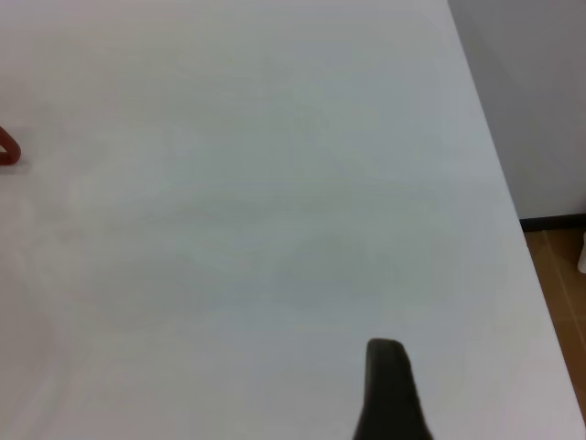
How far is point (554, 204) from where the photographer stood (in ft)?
4.544

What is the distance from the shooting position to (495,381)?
1.409ft

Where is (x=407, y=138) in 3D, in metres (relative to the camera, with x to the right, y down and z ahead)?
(0.117, -0.084, 0.545)

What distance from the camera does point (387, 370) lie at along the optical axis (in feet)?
0.359

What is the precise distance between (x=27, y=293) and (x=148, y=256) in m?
0.099

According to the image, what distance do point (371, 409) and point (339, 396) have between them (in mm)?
338

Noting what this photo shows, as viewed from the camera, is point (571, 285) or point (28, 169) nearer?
point (28, 169)

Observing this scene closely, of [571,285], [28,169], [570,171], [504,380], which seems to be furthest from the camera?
[571,285]

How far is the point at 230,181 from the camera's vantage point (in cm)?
51.3

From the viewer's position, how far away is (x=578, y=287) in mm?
1612

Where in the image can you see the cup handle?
(8, 147)

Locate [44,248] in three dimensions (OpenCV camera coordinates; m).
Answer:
(-0.206, 0.020, 0.474)

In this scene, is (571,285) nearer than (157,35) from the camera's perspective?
No

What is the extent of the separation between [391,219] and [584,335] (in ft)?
4.285

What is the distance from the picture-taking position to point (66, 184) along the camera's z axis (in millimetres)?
506

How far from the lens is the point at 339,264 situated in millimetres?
475

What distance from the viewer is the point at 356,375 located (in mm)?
428

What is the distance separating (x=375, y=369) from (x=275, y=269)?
0.361 metres
